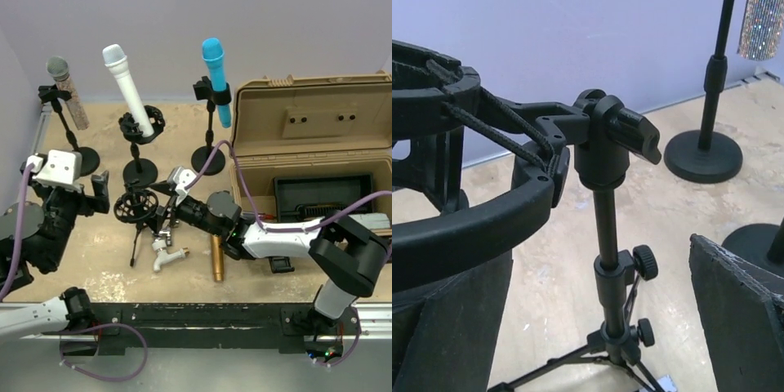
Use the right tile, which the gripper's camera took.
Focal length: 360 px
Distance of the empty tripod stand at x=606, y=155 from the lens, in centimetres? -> 14.3 centimetres
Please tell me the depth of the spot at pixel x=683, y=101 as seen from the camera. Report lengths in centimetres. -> 66.3 centimetres
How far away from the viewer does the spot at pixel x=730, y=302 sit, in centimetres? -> 10.4 centimetres
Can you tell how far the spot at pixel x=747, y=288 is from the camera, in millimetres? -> 94 millimetres
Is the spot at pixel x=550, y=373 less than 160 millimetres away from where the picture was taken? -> no
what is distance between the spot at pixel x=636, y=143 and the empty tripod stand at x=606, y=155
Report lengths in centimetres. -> 1.8 centimetres
